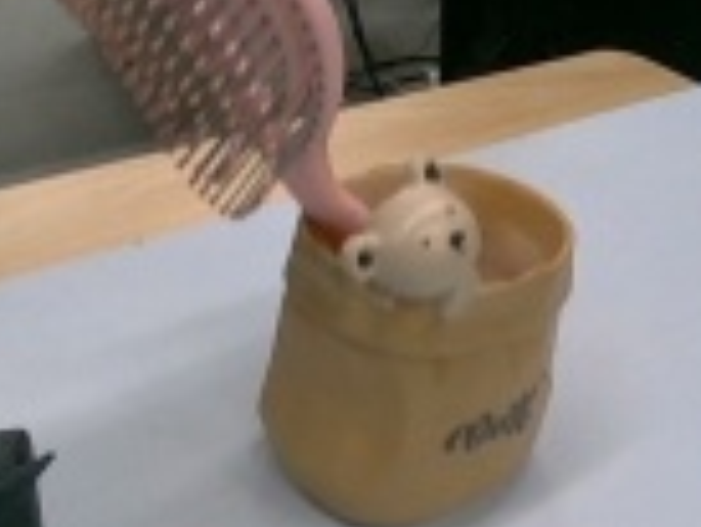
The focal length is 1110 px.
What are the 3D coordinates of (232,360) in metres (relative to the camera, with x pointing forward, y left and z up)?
(0.374, 0.038, -0.033)

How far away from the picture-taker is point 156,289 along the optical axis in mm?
407

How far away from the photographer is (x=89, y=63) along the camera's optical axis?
83.85 inches

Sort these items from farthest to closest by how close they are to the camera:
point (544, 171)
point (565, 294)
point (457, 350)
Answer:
point (544, 171)
point (565, 294)
point (457, 350)

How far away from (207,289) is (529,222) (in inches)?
5.35

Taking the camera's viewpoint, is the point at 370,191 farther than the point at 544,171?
No

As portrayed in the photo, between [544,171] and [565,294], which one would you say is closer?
[565,294]

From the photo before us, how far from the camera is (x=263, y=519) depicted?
0.311 metres

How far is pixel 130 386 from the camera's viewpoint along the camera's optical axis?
0.358 metres

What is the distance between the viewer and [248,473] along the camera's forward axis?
0.327 meters

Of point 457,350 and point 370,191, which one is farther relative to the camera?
point 370,191

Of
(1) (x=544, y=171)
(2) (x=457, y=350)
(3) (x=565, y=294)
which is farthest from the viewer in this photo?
(1) (x=544, y=171)

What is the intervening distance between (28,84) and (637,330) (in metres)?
1.788

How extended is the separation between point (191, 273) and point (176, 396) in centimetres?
7.3

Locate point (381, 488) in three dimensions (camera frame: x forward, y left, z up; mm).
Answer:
(296, -9, -61)

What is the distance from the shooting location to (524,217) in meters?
0.324

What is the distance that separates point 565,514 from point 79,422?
0.488 ft

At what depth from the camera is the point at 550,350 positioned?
30.9cm

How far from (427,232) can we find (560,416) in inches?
5.06

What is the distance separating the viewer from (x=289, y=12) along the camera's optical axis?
24.4 centimetres

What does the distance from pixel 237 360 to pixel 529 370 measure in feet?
0.370

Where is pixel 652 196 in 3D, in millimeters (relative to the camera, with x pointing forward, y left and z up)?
(504, -139, 30)

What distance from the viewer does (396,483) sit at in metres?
0.295
